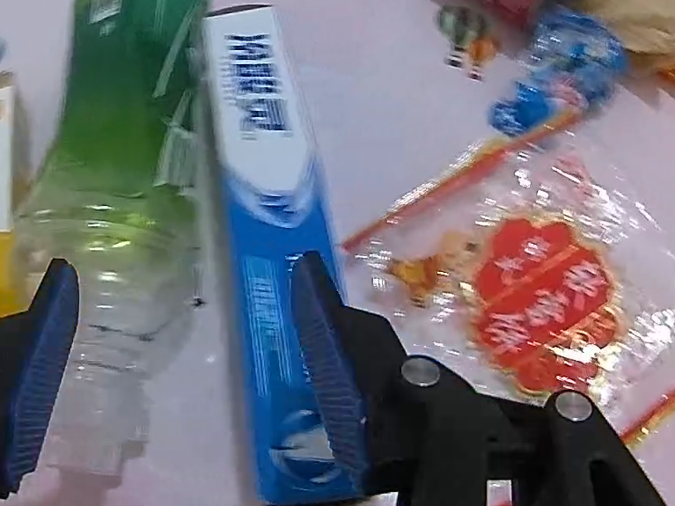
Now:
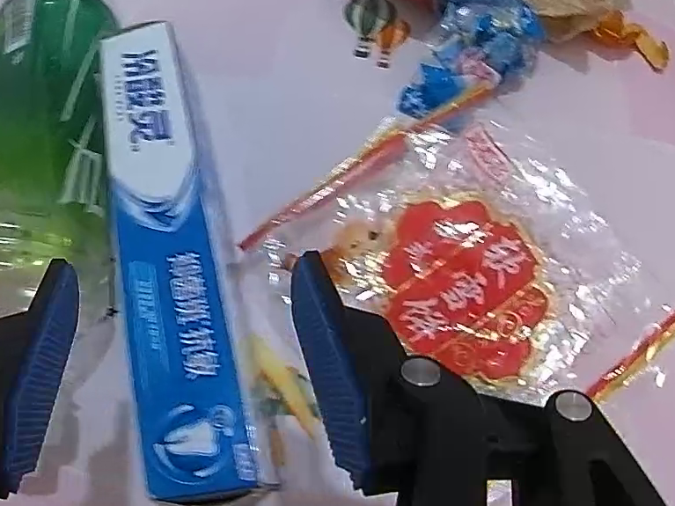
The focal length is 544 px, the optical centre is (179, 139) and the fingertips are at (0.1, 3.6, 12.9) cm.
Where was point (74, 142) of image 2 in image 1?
[167, 121]
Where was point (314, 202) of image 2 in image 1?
[417, 209]
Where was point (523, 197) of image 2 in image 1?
[604, 223]
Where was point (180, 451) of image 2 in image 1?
[298, 456]
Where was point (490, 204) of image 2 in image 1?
[575, 227]
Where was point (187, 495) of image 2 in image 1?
[303, 501]
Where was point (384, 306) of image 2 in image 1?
[475, 316]
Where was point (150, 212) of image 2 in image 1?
[267, 206]
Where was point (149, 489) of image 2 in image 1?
[261, 495]
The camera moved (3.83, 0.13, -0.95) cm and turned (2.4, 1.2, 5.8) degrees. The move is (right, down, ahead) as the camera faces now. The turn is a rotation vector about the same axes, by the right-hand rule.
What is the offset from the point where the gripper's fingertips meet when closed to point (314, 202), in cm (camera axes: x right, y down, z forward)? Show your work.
Match in image 1: (417, 209)
Lens distortion: too large to triangulate
Depth ≈ 20.7 cm
Right of the camera ≈ 5.3 cm
Down from the camera ≈ 2.5 cm
Offset = (right, down, depth) − fingertips = (5.3, 2.5, 20.7) − (0.1, 3.6, 12.9) = (5.2, -1.1, 7.8) cm
Between the fingers? no
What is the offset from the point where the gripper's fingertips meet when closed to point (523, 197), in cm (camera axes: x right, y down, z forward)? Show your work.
Match in image 1: (604, 223)
Lens distortion: too large to triangulate
Depth ≈ 19.2 cm
Right of the camera ≈ 14.3 cm
Down from the camera ≈ 2.4 cm
Offset = (right, down, depth) − fingertips = (14.3, 2.4, 19.2) − (0.1, 3.6, 12.9) = (14.2, -1.2, 6.3) cm
Between the fingers? no
